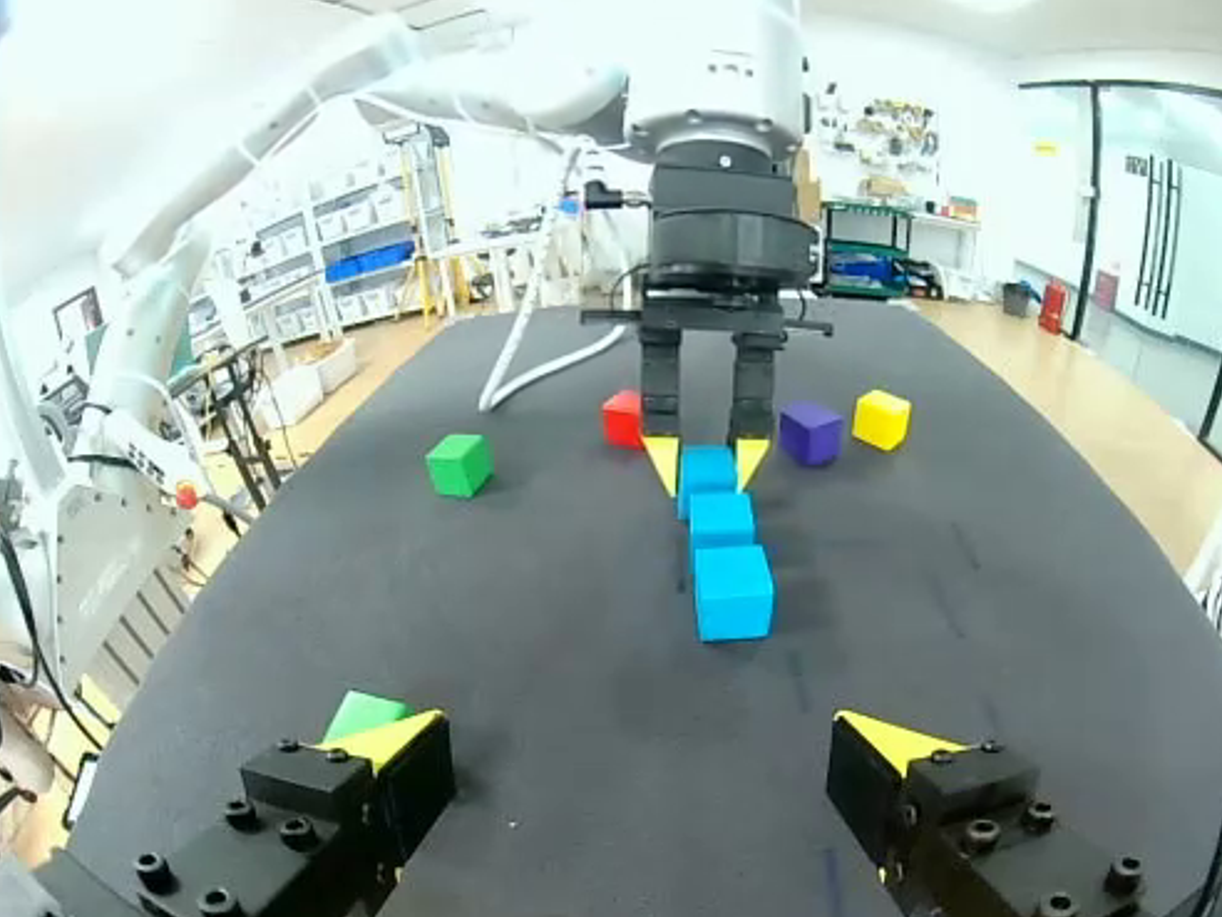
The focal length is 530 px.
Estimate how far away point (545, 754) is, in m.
0.19
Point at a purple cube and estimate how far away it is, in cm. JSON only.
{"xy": [810, 431], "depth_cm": 31.7}
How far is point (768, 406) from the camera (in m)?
0.28
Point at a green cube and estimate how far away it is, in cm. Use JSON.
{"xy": [458, 465], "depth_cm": 31.3}
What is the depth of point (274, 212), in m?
3.08
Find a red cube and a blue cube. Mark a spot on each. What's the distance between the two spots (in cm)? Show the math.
Red cube: at (624, 411), depth ≈ 34.7 cm
Blue cube: at (733, 590), depth ≈ 21.1 cm
Difference across the image ≈ 11.8 cm
Depth difference = 34.7 - 21.1 = 13.6 cm
Straight-line distance = sqrt(difference across the image^2 + depth difference^2) = sqrt(11.8^2 + 13.6^2) = 18.0 cm
